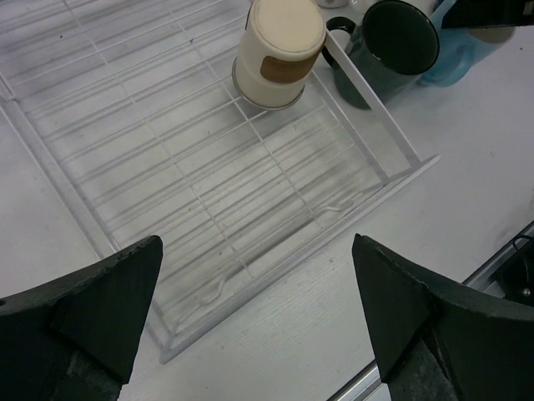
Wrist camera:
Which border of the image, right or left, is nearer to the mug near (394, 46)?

right

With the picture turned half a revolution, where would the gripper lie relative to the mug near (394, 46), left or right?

right

